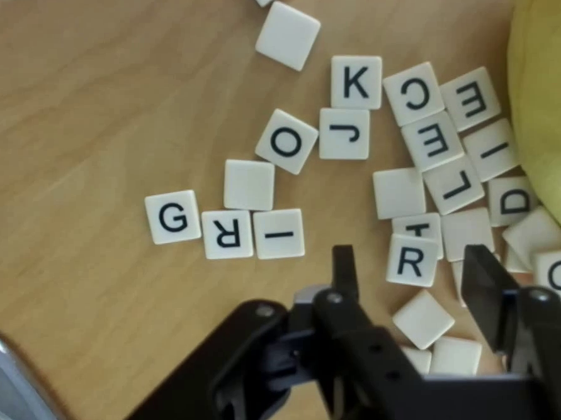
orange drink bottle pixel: Orange drink bottle not found.
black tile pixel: Not in the image.
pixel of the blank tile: <423, 320>
